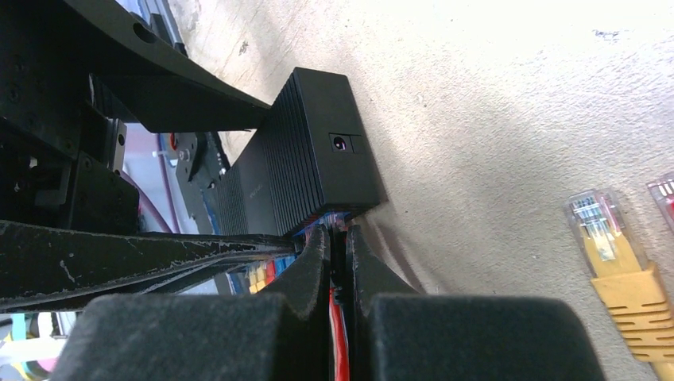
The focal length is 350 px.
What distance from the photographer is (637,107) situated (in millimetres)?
84

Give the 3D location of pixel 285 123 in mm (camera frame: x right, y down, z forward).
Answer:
(-27, -33, 160)

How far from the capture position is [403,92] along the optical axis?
14.1cm

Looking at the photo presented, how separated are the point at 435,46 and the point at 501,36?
25 millimetres

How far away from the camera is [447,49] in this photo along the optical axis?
0.123 m

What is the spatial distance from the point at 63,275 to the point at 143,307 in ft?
0.285

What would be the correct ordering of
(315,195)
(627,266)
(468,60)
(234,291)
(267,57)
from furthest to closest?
(234,291) → (267,57) → (315,195) → (468,60) → (627,266)

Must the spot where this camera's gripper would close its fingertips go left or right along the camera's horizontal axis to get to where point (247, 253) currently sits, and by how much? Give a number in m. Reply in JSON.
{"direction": "left", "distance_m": 0.040}

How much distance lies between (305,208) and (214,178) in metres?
0.207

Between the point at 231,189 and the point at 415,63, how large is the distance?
0.479ft

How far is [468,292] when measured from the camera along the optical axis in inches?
5.11

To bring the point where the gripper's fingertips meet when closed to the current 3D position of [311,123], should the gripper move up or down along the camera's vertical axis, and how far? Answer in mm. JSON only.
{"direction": "up", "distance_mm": 56}

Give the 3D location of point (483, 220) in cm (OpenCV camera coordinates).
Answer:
(4.9, 0.9, 12.1)

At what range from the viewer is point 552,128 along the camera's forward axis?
100 mm

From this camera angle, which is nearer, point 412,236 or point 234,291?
point 412,236

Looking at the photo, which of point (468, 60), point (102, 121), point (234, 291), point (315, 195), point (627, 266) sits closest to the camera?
point (627, 266)

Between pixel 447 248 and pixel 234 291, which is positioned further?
pixel 234 291

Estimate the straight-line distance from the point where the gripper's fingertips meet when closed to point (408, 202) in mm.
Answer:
38

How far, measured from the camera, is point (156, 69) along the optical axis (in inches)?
5.55

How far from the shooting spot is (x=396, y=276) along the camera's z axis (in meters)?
0.089

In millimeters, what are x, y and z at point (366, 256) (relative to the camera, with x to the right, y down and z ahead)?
(7, 19, 104)

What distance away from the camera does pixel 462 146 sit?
12.3cm

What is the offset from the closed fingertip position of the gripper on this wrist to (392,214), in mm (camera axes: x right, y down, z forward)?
(24, -17, 7)

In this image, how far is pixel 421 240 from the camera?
144mm

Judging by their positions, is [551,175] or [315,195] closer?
[551,175]

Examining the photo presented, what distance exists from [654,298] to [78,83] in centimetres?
20.0

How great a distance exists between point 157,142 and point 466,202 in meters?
0.475
